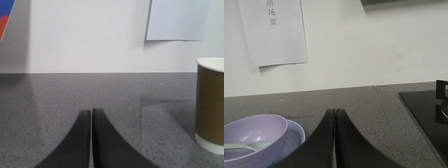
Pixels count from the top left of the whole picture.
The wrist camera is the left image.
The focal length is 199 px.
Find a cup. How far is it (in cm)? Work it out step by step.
Pixel: (210, 104)
Edge pixels: (209, 57), (209, 151)
Span in pixels = 151 − 57 = 94 px
Real span ≈ 14.7 cm
Distance = focal length × real span ÷ span in pixels = 199 × 14.7 ÷ 94 = 31.1 cm
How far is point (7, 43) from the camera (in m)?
0.684
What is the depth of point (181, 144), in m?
0.315
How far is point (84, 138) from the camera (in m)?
0.084
